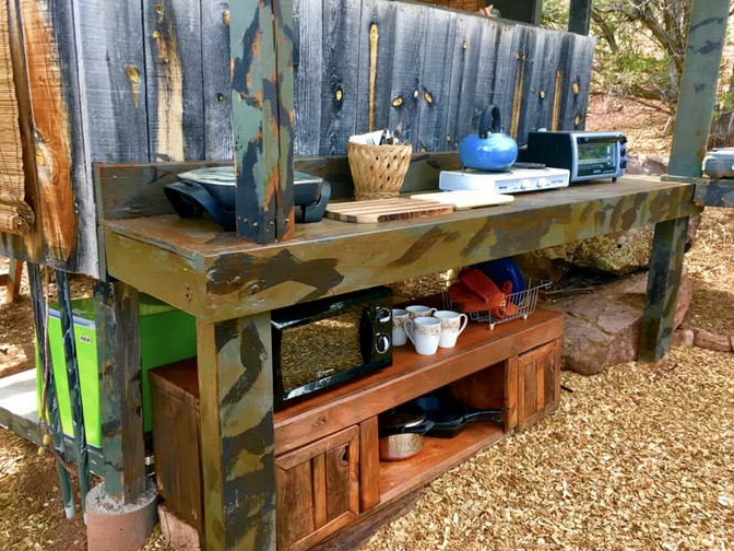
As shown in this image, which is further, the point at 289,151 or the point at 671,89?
the point at 671,89

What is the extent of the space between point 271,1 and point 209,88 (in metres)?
0.77

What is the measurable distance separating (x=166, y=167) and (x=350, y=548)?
5.11ft

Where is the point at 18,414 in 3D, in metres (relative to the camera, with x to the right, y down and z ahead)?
(-1.71, 0.68, 3.18)

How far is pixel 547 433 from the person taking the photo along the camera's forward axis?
3381mm

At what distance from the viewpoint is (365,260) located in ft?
6.90

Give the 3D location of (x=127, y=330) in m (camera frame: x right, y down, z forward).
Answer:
(-0.86, 0.20, 2.33)

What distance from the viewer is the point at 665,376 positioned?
412 cm

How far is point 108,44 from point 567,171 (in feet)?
7.43

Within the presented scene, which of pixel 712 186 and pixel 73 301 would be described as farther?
pixel 712 186

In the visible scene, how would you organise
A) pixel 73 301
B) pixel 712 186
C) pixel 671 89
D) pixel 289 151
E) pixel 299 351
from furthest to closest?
pixel 671 89, pixel 712 186, pixel 73 301, pixel 299 351, pixel 289 151

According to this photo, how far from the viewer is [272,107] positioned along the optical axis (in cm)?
178

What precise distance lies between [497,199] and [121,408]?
1.70 meters

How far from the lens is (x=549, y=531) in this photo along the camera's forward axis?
2617 millimetres

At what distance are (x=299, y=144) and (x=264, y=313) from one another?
112 cm

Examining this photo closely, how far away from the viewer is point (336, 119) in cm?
292

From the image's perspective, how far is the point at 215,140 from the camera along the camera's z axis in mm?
2492

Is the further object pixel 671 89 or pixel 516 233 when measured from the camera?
pixel 671 89

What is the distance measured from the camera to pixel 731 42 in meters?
9.52

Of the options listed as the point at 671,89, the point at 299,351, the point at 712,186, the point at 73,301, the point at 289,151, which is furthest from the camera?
the point at 671,89

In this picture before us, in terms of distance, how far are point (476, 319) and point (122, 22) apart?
6.81 feet

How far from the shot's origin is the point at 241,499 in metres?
2.00

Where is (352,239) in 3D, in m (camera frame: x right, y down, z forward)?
(-0.05, -0.11, 2.05)
